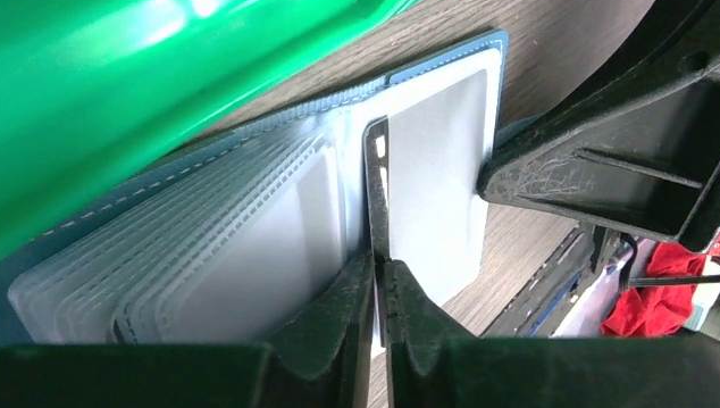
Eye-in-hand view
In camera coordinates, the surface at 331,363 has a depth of 6.5 cm.
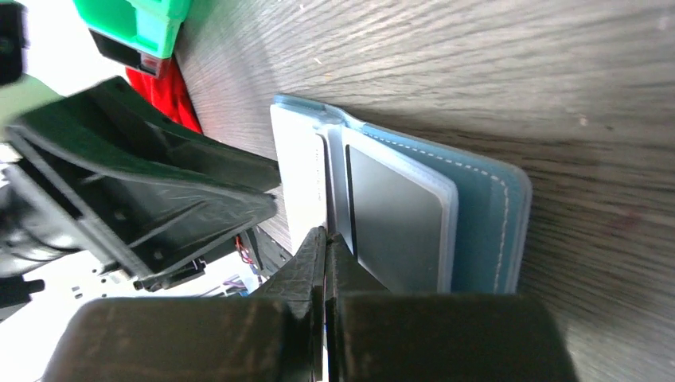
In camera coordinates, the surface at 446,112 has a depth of 9.6 cm.
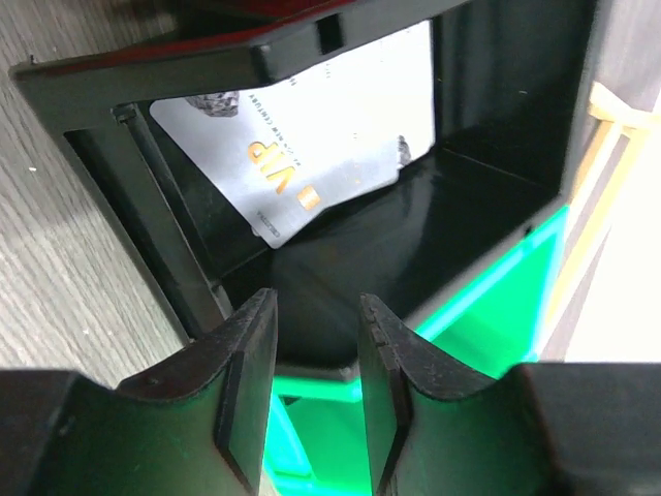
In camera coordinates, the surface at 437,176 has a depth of 22.6 cm.
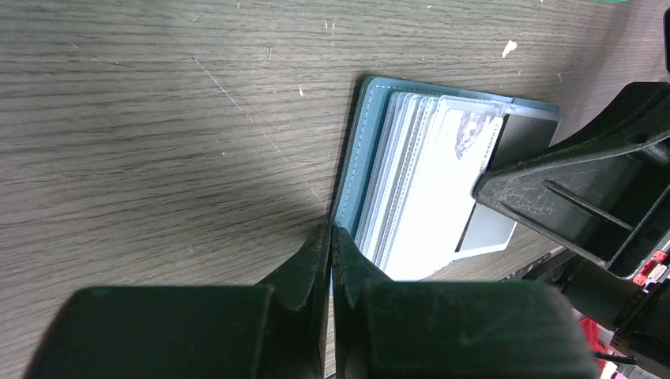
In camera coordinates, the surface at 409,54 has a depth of 13.5 cm.
